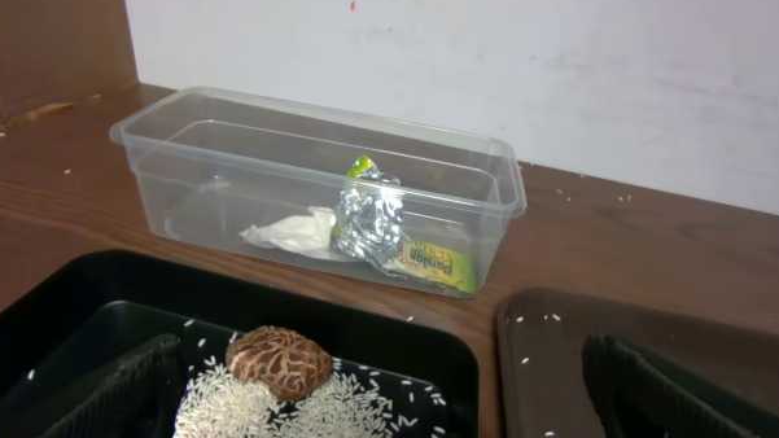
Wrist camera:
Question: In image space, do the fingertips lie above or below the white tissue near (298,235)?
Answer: The fingertips appear below the white tissue near (298,235) in the photo.

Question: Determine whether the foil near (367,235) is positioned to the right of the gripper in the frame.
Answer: no

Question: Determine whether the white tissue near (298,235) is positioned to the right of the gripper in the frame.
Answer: no

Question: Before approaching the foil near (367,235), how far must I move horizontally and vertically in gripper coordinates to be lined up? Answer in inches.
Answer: The in-plane displacement from the gripper axis to the foil near (367,235) amounts to 0.6 inches to the left and 3.7 inches down.

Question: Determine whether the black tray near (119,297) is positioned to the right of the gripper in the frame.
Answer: no

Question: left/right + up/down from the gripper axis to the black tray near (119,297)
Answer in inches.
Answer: In the gripper's own frame, pointing the fingers straight at the black tray near (119,297) calls for a shift of 7.4 inches to the left and 4.5 inches down.

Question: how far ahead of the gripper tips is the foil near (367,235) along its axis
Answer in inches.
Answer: Looks like 8.5 inches.

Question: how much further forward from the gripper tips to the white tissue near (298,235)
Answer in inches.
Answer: Close to 8.9 inches.

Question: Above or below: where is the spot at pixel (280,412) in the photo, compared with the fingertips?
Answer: The spot at pixel (280,412) appears below the fingertips in the photo.

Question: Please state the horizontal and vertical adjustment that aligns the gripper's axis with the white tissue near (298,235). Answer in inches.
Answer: Shift 2.8 inches to the left and 3.9 inches down.

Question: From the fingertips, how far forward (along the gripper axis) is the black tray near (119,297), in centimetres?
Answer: Approximately 16.5 centimetres.

